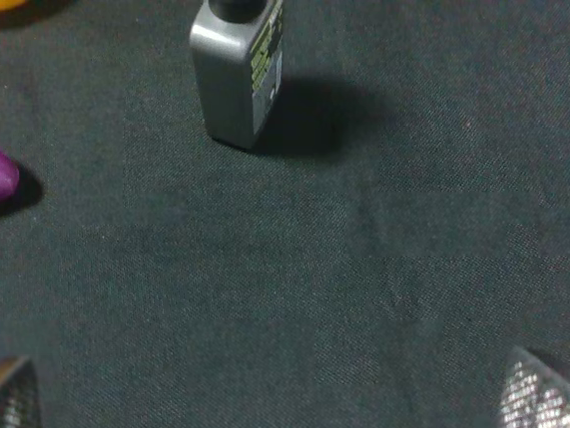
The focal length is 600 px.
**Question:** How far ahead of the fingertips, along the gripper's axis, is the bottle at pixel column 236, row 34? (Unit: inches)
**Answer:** 9.4

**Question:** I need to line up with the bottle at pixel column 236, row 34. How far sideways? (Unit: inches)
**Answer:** 0.4 to the left

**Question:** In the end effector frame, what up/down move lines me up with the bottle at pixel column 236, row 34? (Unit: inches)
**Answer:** 2.1 up

